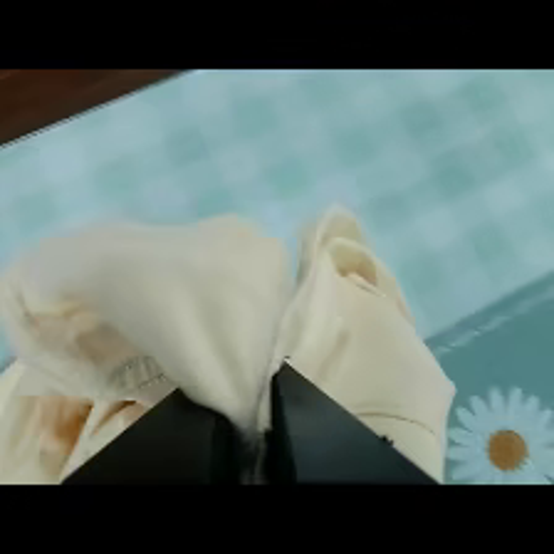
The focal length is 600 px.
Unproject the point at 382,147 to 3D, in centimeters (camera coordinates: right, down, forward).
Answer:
(12.7, -14.3, 61.0)

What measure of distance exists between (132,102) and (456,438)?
45.4cm

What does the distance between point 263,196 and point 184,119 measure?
4.45 inches

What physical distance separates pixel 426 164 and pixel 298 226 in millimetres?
153

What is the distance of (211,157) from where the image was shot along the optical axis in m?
0.59

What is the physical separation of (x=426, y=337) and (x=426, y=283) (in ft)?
0.18

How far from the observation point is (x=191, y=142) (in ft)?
1.95

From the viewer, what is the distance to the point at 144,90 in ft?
1.98

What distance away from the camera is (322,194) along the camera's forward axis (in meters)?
0.59

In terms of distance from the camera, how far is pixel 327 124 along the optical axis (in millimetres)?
610

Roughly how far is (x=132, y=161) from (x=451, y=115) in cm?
33.5

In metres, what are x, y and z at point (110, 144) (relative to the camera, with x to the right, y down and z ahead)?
(-0.146, -0.140, 0.586)

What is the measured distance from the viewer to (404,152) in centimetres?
61.1

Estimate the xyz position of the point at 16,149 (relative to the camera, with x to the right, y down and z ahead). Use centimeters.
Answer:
(-23.5, -13.3, 57.7)

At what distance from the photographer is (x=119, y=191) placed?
1.888 ft

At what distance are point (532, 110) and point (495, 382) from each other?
297 mm

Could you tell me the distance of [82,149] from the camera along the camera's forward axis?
1.912ft

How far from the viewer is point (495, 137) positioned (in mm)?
623
